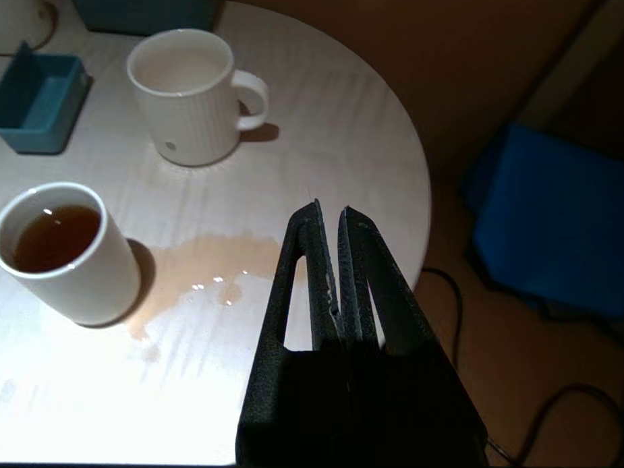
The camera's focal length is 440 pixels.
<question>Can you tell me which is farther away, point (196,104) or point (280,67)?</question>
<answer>point (280,67)</answer>
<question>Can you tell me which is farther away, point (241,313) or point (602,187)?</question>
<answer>point (602,187)</answer>
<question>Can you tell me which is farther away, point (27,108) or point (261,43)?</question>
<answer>point (261,43)</answer>
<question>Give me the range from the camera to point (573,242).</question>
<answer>about 66.0cm</answer>
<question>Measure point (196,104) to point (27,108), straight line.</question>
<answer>about 22.4cm</answer>
